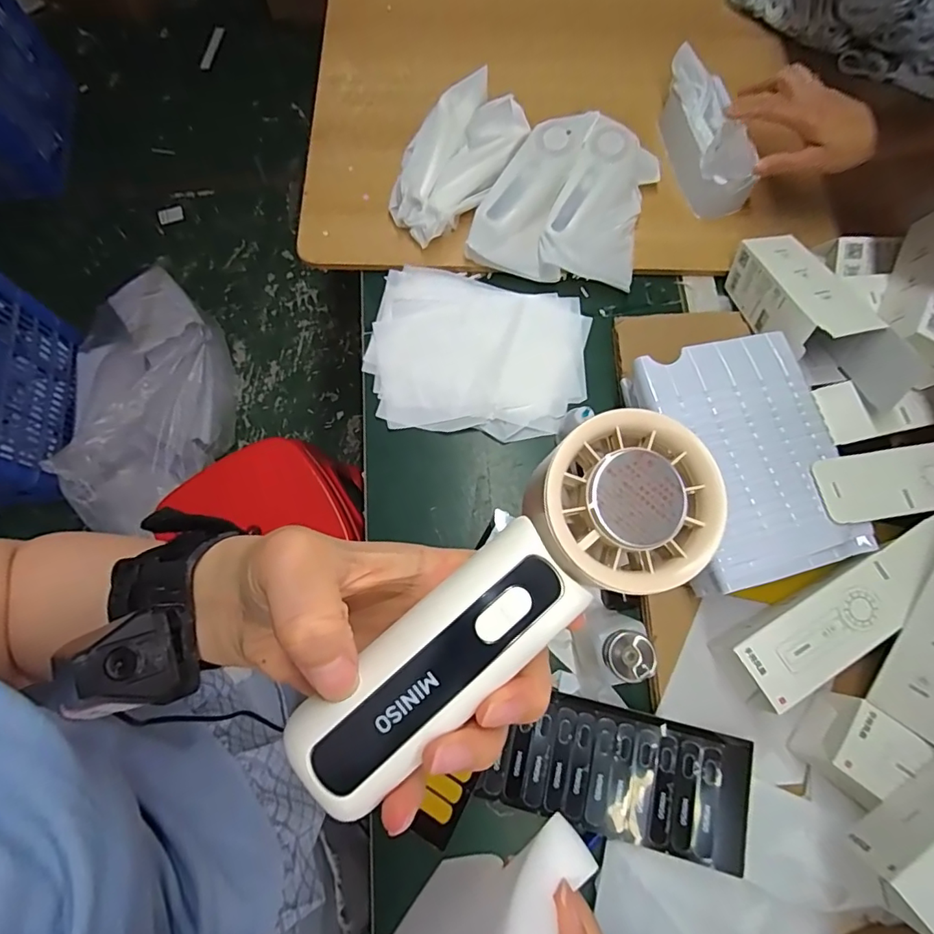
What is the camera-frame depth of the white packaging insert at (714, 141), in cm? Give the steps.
Edges: (674, 56), (743, 205)
Physical span across the line of sight ≈ 20.8 cm
Span in the image = √((743 − 674)² + (205 − 56)²) = 164 px
Focal length ≈ 520 px
Distance = focal length × physical span ÷ span in the image = 520 × 20.8 ÷ 164 = 66.0 cm
